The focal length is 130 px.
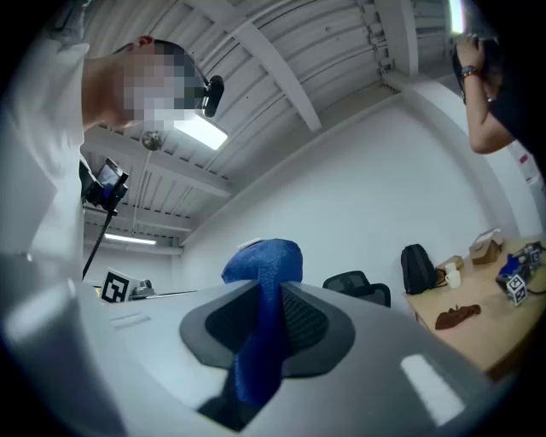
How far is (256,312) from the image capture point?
0.094m

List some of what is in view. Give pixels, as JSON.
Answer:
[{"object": "cloth", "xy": [264, 265]}]
